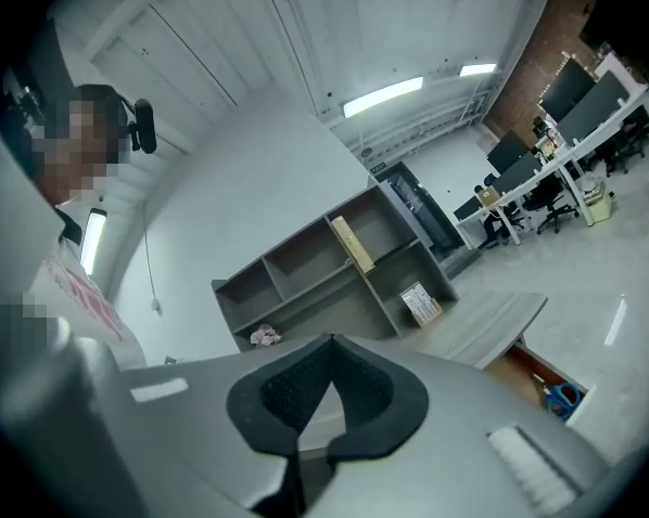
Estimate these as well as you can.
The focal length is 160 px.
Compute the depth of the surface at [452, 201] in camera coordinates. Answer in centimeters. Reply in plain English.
The surface at [452, 201] has a depth from the camera of 282.8 cm.

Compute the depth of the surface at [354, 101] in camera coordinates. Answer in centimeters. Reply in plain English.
The surface at [354, 101] has a depth from the camera of 127.1 cm.

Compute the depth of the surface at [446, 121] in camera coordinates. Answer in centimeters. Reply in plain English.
The surface at [446, 121] has a depth from the camera of 251.9 cm.

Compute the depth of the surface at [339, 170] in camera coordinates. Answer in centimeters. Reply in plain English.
The surface at [339, 170] has a depth from the camera of 79.4 cm.

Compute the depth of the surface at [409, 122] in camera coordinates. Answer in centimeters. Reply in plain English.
The surface at [409, 122] has a depth from the camera of 224.2 cm.

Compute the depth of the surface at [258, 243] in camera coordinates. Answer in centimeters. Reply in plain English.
The surface at [258, 243] has a depth from the camera of 85.9 cm.

